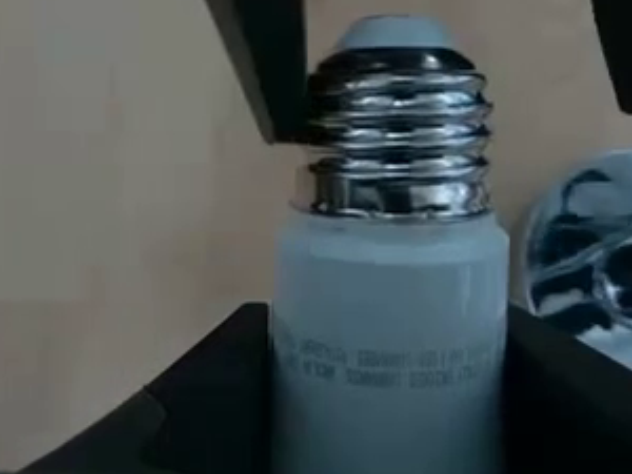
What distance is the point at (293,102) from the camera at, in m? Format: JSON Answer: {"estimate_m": 0.093}
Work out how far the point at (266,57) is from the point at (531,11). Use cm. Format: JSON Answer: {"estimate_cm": 23.2}
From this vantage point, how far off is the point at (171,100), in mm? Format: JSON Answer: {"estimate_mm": 263}
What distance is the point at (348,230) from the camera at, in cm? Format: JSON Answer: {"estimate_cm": 8.4}
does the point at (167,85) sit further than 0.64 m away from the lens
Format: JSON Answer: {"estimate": false}
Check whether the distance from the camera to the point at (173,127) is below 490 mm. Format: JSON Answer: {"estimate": true}
